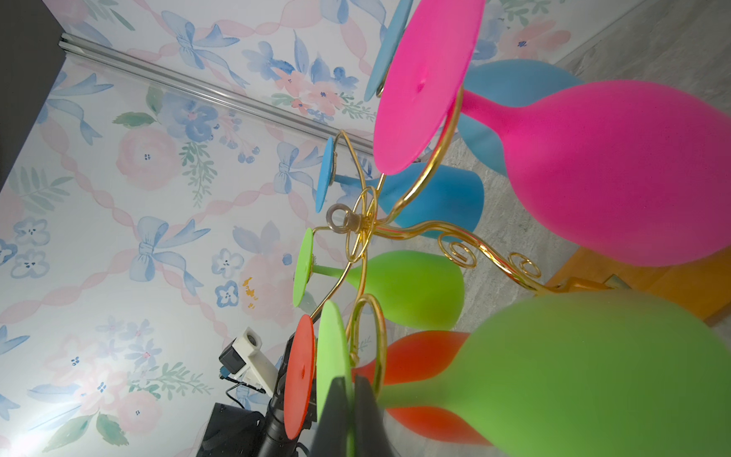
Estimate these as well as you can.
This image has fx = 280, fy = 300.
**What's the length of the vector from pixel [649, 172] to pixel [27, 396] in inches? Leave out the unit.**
38

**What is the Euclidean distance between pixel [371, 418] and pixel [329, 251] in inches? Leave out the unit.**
29

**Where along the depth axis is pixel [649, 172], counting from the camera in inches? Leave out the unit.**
5

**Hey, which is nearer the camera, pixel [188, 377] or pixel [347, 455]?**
pixel [347, 455]

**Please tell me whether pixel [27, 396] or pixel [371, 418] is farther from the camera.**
pixel [27, 396]

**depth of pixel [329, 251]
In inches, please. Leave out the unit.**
31

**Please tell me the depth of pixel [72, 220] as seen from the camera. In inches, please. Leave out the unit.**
23

